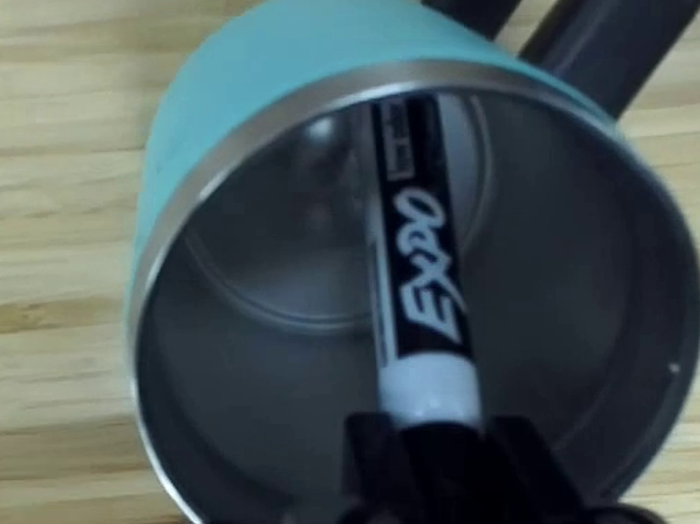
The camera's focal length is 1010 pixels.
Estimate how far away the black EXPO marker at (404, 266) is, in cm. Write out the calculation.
Physical size: about 1.5 cm
Opposite edges: (372, 270), (458, 260)
Size in pixels = sqrt((458 - 372)^2 + (270 - 260)^2) = 87 px
Distance from the camera = focal length * physical size / size in pixels = 1010 * 1.5 / 87 = 17.4 cm
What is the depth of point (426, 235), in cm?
18.2
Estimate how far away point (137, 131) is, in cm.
24.9
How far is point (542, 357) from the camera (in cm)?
20.8
